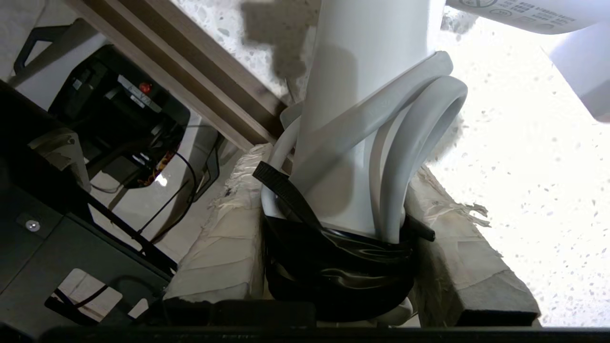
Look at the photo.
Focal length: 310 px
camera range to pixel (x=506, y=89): 185 mm
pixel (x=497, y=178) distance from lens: 207 mm
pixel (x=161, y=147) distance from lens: 893 mm
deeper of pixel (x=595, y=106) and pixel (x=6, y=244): pixel (x=6, y=244)
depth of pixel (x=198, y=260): 72 mm
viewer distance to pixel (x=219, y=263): 71 mm
